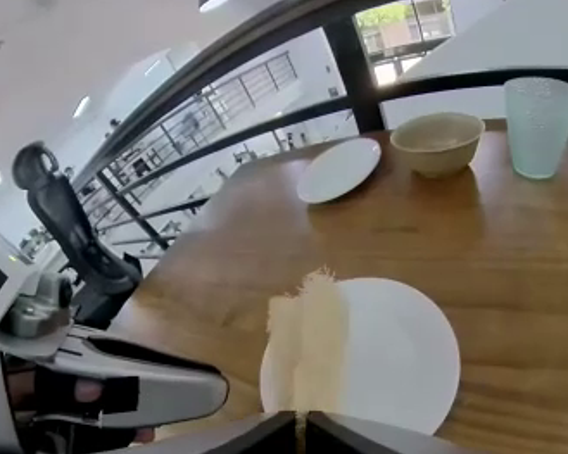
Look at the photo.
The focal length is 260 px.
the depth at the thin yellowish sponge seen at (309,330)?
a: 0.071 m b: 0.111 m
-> b
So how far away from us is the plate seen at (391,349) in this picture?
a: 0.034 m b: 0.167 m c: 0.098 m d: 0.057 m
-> b
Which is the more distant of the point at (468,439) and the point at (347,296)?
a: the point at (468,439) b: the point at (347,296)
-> b
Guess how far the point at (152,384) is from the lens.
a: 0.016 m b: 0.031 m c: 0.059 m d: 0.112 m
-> d
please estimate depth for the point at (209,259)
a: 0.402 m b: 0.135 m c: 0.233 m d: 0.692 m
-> a
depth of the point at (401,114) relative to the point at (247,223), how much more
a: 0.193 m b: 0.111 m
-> b
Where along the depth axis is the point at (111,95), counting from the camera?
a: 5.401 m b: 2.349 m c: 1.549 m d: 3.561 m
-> d
